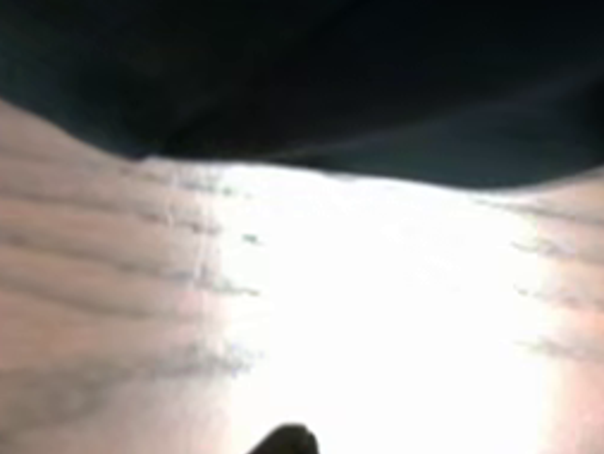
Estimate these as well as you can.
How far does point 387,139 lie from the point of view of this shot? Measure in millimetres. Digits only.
125
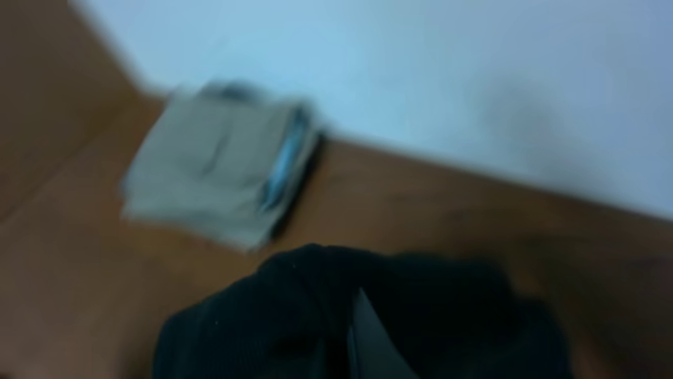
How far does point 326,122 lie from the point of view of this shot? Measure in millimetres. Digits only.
653
